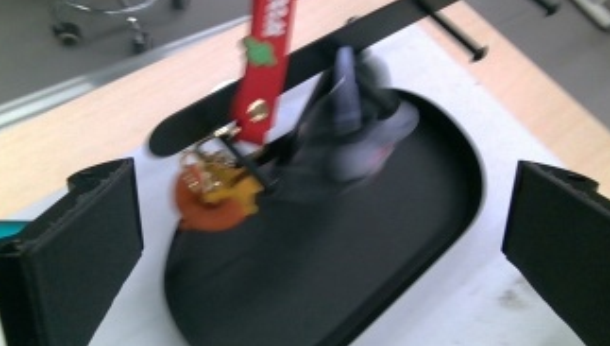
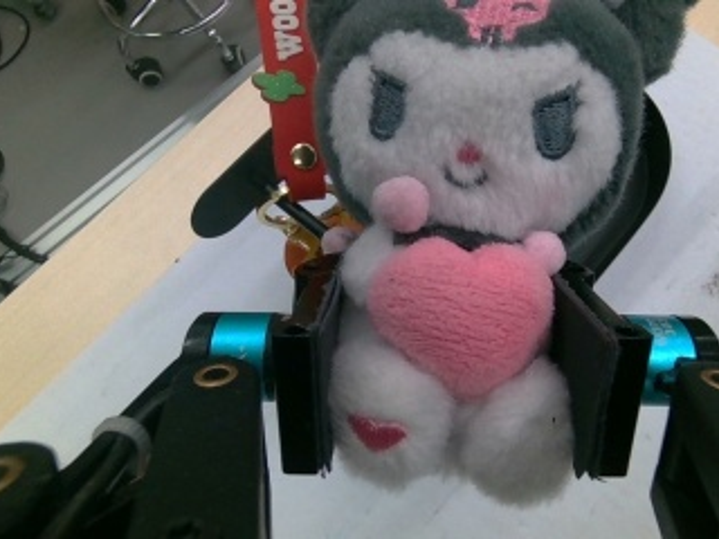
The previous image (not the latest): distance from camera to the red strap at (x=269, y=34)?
~162 millimetres
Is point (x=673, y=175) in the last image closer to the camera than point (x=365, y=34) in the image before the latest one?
no
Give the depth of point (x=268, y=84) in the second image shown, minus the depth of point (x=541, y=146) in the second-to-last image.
-312 millimetres
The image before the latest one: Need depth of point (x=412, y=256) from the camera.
~355 millimetres
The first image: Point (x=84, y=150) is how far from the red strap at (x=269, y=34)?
~257 millimetres
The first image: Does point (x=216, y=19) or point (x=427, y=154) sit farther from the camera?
point (x=216, y=19)
